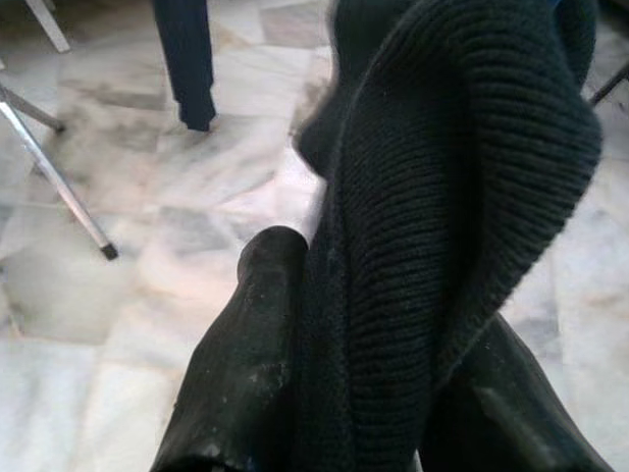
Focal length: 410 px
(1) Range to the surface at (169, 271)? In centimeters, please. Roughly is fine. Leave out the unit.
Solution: 84
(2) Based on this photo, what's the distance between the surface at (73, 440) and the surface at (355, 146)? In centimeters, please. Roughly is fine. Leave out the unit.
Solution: 83
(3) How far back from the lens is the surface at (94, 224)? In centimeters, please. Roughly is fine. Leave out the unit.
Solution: 81
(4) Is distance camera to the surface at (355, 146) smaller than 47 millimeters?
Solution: no
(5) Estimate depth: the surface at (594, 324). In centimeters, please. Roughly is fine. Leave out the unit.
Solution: 78
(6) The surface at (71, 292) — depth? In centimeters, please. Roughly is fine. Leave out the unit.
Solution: 82
